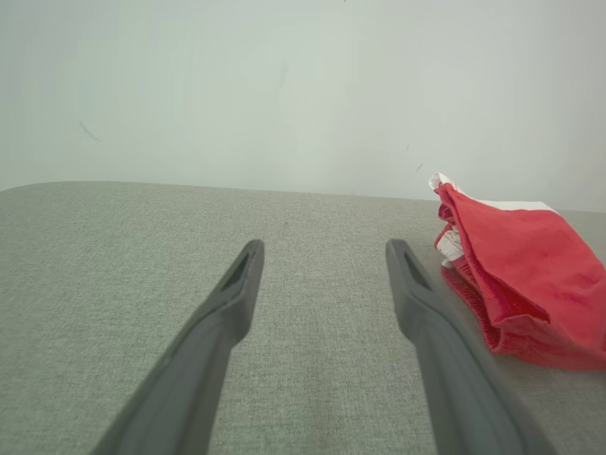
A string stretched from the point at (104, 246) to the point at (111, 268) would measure 3.6 cm.
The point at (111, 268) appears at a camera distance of 23.8 cm.
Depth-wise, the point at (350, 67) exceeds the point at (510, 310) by 28.7 cm.
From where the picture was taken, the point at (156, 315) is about 20.3 cm away.
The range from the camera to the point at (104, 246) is 26.2 cm.
